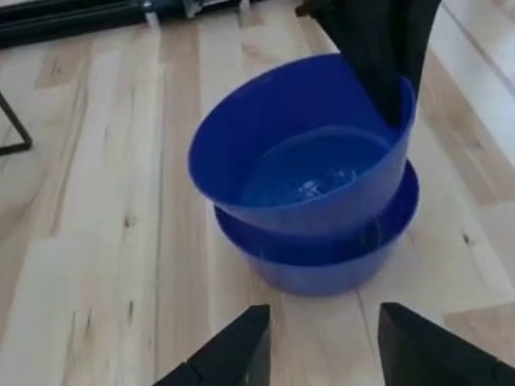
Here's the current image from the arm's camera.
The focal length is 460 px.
remaining end effector advance to the blue bowl at (298, 152) - 17.8 centimetres
offset from gripper axis to the blue bowl at (298, 152) - left: 0.4 centimetres, up: 1.5 centimetres
